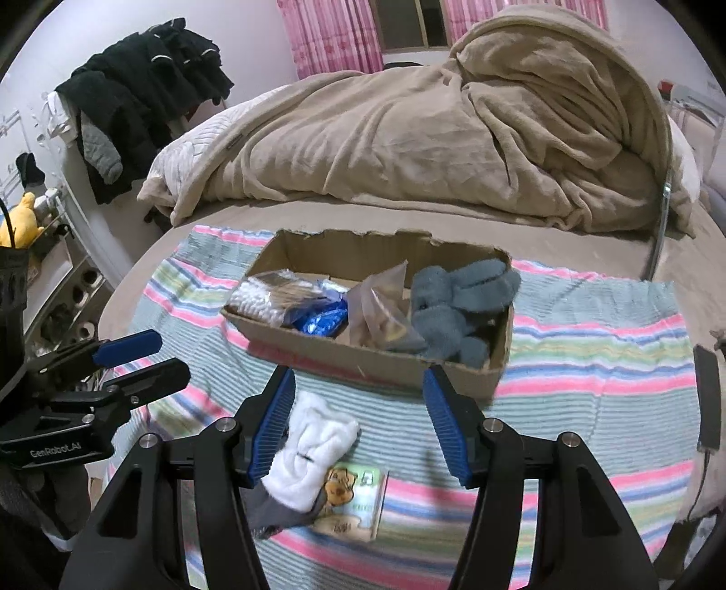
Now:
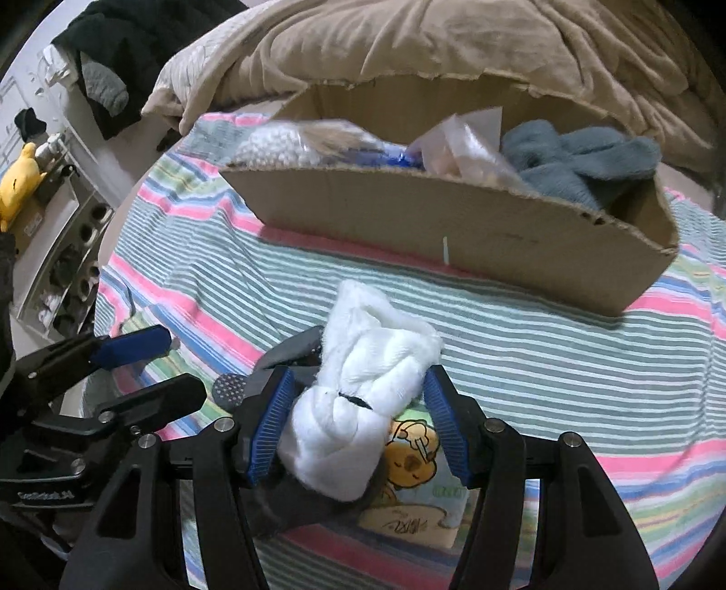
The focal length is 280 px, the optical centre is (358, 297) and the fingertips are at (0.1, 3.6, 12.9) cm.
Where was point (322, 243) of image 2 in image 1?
[288, 360]
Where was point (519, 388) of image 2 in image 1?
[405, 450]
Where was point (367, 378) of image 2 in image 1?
[312, 446]
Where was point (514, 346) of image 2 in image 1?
[404, 426]
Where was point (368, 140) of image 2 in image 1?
[316, 291]
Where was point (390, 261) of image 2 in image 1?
[330, 373]
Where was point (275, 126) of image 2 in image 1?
[255, 286]
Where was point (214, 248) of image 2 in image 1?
[216, 357]
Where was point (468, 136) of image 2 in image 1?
[374, 300]
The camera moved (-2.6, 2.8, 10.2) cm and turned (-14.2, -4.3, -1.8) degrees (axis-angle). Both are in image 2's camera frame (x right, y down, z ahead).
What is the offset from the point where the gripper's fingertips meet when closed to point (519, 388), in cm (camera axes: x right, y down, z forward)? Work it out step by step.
In image 1: (405, 450)
Lens distortion: too large to triangulate
Depth: about 11.3 cm
Right of the camera: about 7.7 cm
Down from the camera: about 4.3 cm
From the fingertips = (right, down, depth) - fingertips = (7.7, 4.3, 11.3) - (0.1, 3.6, 12.9) = (7.6, 0.7, -1.6) cm
Between the fingers? no
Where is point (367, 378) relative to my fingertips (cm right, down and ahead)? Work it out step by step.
In image 1: (312, 446)
Lens distortion: too large to triangulate
Depth: about 10.4 cm
Right of the camera = (x - centre x) * depth / focal length = (367 - 358) * 10.4 / 280 = 0.3 cm
Down from the camera = (y - centre y) * depth / focal length = (378 - 297) * 10.4 / 280 = 3.0 cm
From the fingertips = (right, down, depth) - fingertips = (0.3, 3.0, 10.4) - (0.1, 3.6, 12.9) = (0.2, -0.6, -2.5) cm
Between the fingers? maybe
